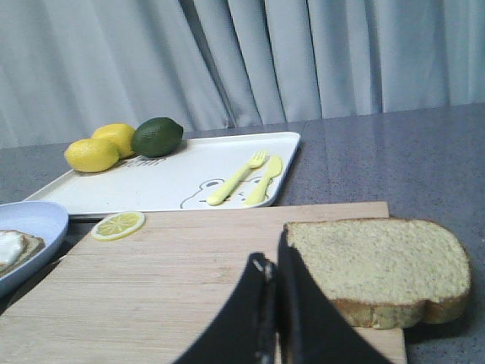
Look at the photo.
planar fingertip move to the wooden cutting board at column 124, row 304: left by 122mm, down by 154mm
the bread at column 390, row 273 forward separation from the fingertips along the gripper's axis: 159mm
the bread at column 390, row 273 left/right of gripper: right
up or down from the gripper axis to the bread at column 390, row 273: down
